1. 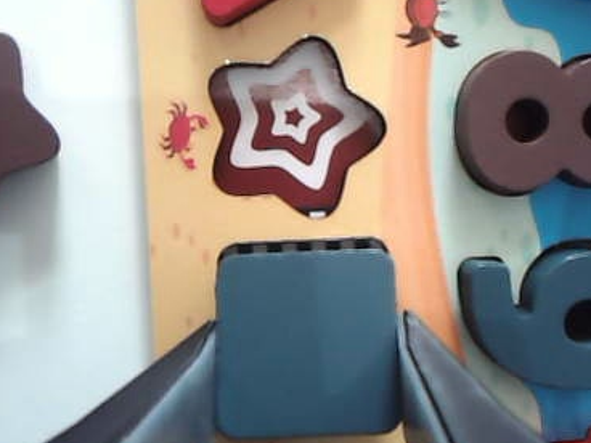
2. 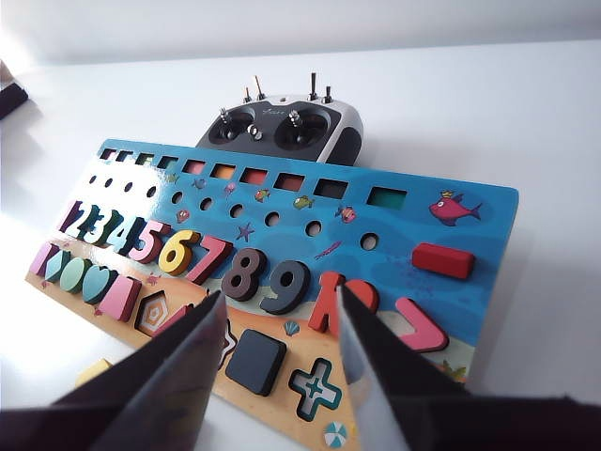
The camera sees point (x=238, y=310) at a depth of thirty-one centimetres.
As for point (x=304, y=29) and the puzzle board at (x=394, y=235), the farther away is point (x=304, y=29).
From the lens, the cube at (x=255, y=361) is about twenty-eight centimetres away.
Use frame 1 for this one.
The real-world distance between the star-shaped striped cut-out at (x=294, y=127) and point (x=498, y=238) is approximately five centimetres.
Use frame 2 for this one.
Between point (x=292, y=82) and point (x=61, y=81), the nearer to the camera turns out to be point (x=292, y=82).
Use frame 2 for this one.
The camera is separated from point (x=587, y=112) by thirty-seven centimetres.
